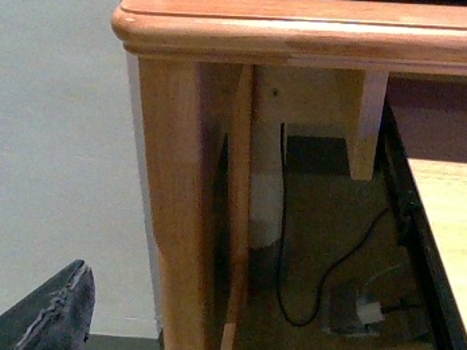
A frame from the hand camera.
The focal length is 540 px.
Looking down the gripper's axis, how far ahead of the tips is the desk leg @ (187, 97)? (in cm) 22.3 centimeters.
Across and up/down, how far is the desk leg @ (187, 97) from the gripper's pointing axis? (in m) Left by 0.050 meters, down by 0.052 meters.
